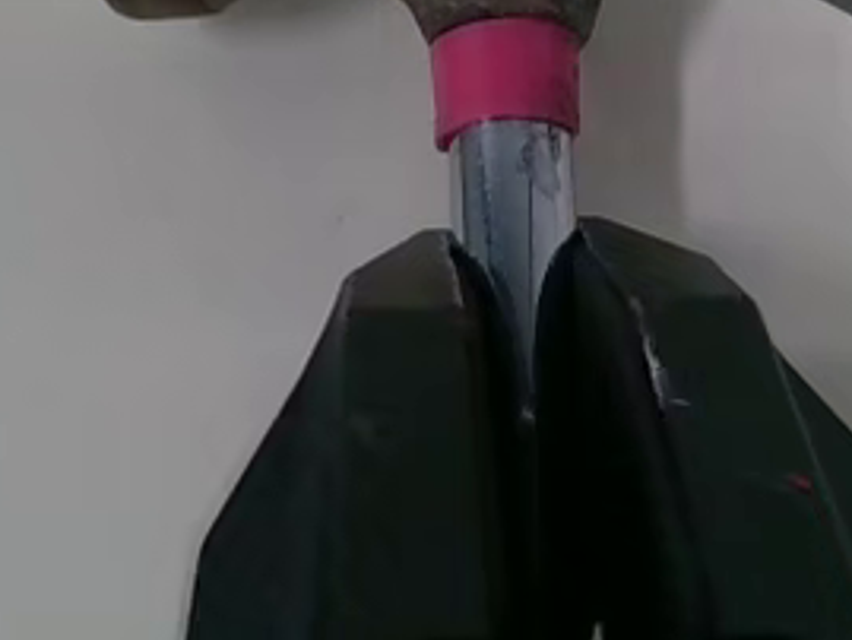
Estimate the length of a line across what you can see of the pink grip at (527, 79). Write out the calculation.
Physical size ≈ 1.1 cm
Endpoints: (436, 85), (578, 77)
Apparent size = √((578 - 436)² + (85 - 77)²) = 142 px
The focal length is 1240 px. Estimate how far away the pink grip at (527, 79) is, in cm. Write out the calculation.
Depth = focal length · physical size / apparent size = 1240 · 1.1 / 142 = 9.6 cm
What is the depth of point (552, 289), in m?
0.10
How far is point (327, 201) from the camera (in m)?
0.10
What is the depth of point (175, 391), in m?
0.10
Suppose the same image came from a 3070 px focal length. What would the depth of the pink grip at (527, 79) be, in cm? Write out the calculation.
Depth = focal length · physical size / apparent size = 3070 · 1.1 / 142 = 23.8 cm
